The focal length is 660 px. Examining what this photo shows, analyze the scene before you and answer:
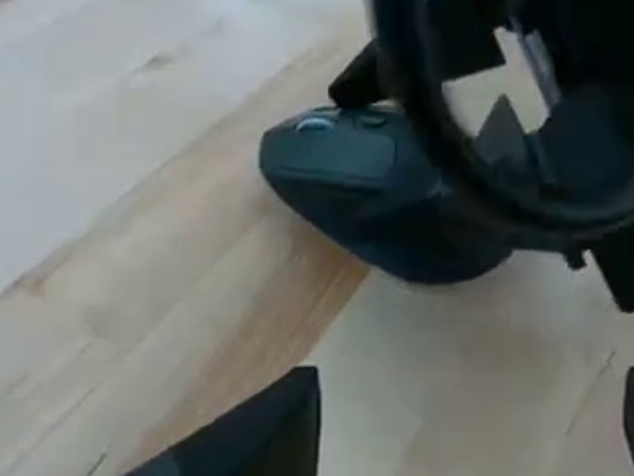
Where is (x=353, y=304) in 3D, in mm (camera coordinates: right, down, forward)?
(14, 25, 246)

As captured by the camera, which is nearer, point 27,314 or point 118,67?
point 27,314

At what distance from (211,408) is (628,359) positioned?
0.165 m

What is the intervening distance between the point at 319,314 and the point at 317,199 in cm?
4.3

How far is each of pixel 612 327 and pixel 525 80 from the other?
6.73 inches

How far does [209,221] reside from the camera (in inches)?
10.29

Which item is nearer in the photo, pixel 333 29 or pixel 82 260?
pixel 82 260

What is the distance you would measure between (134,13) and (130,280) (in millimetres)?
163

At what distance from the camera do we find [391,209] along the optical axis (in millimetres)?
228

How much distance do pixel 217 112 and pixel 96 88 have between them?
51 millimetres

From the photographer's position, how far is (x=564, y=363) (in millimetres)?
243

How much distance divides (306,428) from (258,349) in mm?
135

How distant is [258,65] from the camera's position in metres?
0.332

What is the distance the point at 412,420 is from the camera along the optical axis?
0.218 metres

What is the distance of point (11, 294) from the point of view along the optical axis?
0.227 m

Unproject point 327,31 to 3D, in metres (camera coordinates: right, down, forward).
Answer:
(0.007, -0.111, 0.365)

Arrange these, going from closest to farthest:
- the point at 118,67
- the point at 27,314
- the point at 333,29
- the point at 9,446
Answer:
the point at 9,446 → the point at 27,314 → the point at 118,67 → the point at 333,29

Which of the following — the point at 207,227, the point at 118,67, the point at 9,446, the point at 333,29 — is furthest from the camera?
the point at 333,29

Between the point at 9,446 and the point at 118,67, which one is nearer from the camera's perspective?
the point at 9,446

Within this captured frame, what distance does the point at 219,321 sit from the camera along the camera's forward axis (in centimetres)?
23.2

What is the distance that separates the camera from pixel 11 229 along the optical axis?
0.243m

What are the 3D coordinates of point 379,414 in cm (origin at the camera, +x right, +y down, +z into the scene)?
(2.1, 5.9, 21.7)

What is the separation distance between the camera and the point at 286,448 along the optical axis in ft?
0.277
